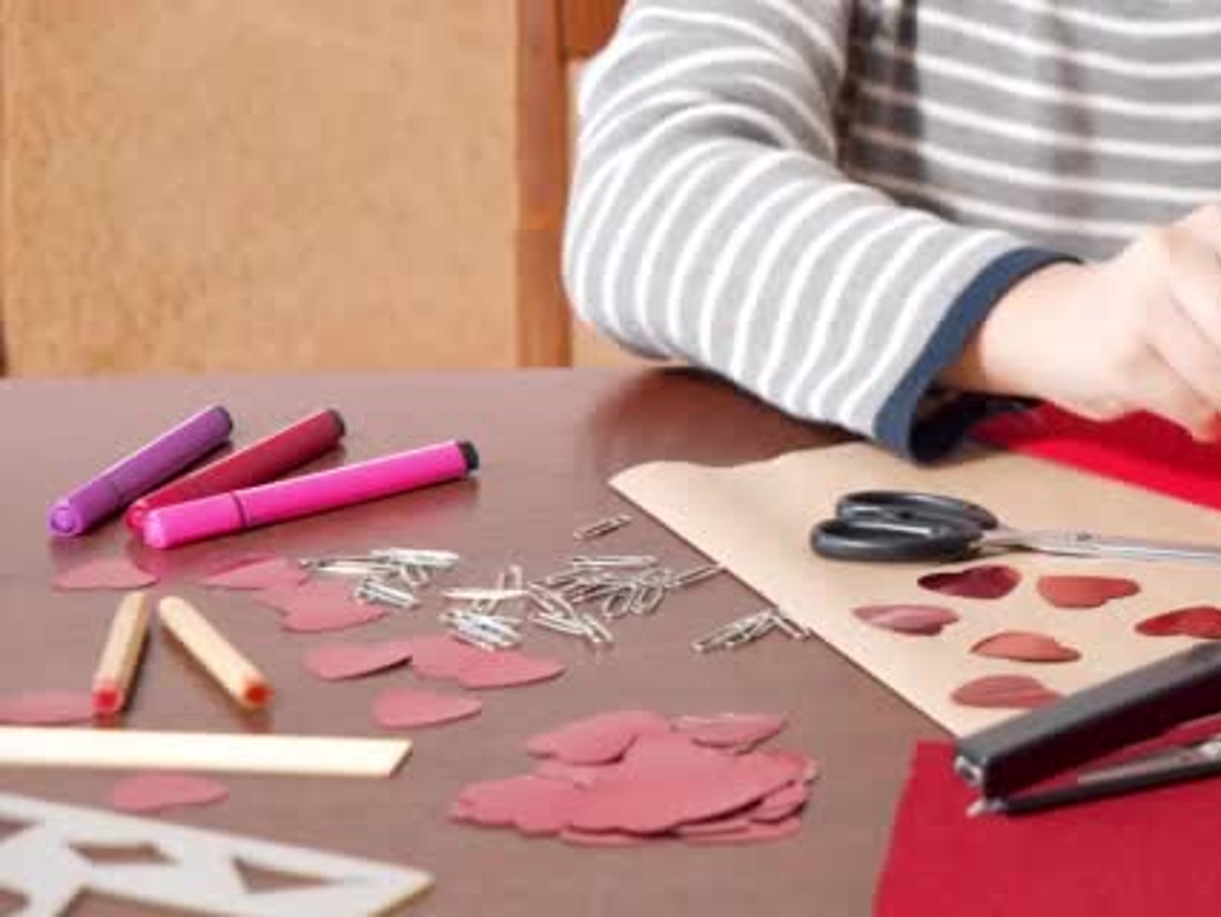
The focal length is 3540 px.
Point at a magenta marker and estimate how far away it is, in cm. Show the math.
Location: (308, 494)
Edges: (141, 534), (477, 454)
Size in pixels = sqrt((477 - 141)^2 + (534 - 454)^2) = 345 px
Physical size: about 11.5 cm
Distance = focal length * physical size / size in pixels = 3540 * 11.5 / 345 = 118.0 cm
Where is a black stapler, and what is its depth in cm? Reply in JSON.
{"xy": [1110, 732], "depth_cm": 93.7}
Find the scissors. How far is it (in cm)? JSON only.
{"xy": [984, 531], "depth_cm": 113.5}
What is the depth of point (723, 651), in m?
1.04
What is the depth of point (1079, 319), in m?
1.24
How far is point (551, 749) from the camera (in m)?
0.96
